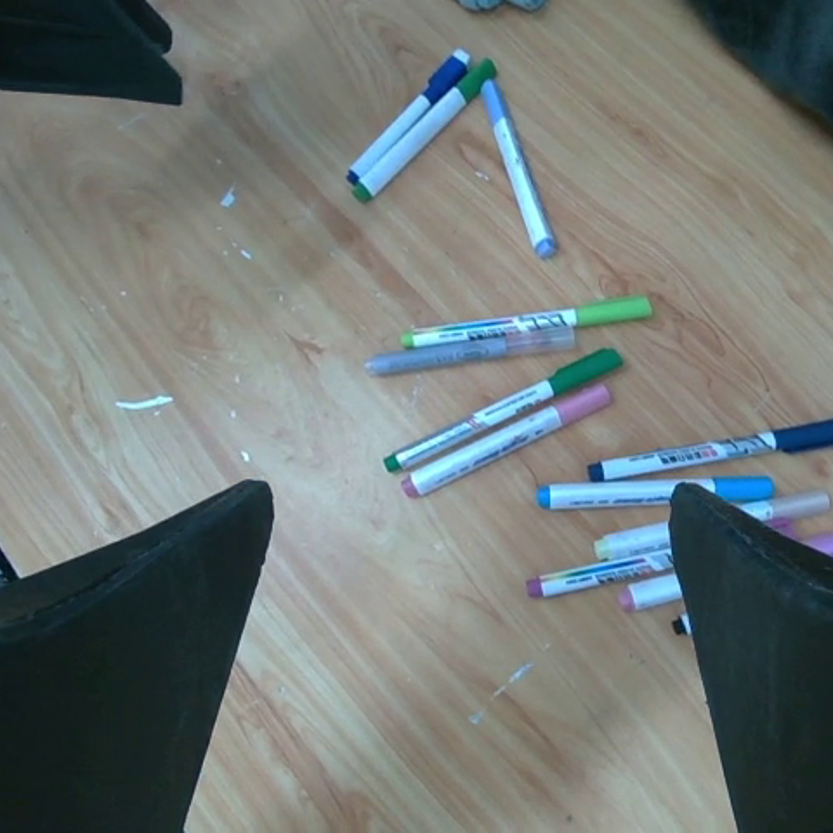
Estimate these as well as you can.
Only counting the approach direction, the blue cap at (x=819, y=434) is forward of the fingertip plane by 0.139 m.
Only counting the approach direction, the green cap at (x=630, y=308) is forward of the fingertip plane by 0.207 m.
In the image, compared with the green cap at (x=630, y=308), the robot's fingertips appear lower.
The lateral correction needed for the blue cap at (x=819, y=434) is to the right.
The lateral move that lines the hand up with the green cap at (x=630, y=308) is 0.081 m to the right.
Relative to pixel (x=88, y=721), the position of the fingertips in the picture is higher.
